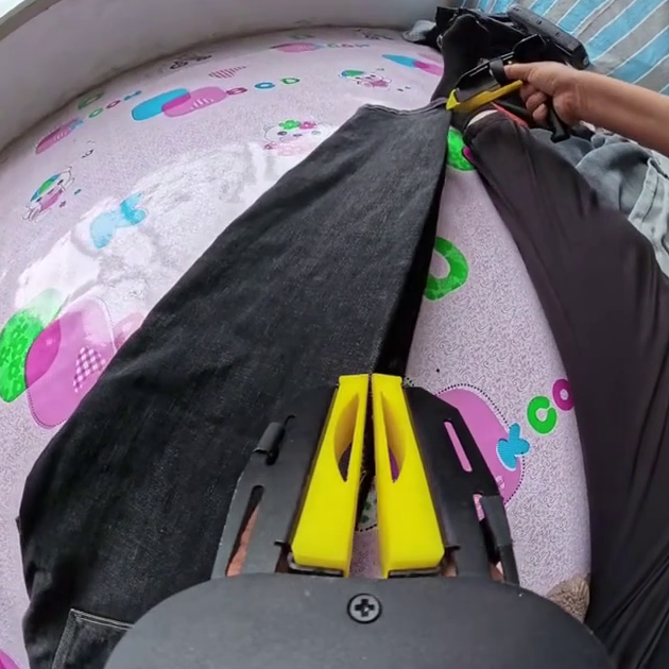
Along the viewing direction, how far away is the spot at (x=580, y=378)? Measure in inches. Maybe 8.1 in.
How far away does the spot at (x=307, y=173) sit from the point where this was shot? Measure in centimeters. Estimated at 27.8 cm.
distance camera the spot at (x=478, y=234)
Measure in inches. It's about 11.1 in away.
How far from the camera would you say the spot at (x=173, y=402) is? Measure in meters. It's about 0.174 m away.
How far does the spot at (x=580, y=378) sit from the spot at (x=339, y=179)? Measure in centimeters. Somewhere around 29.2 cm.
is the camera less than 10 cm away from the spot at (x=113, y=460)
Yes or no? No.
